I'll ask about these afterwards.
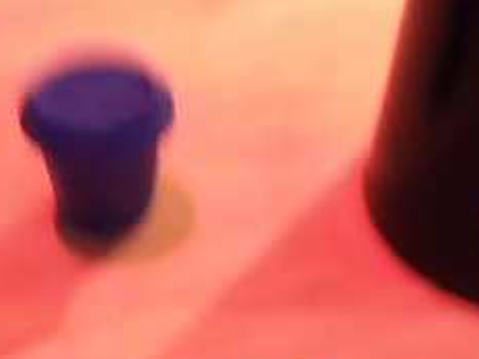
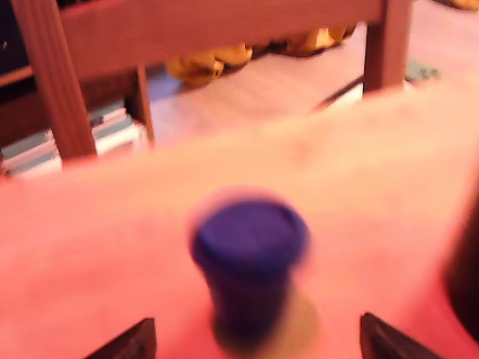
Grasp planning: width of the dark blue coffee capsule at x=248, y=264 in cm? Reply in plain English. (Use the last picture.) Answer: A grasp on the dark blue coffee capsule at x=248, y=264 requires a jaw opening of about 3.0 centimetres.
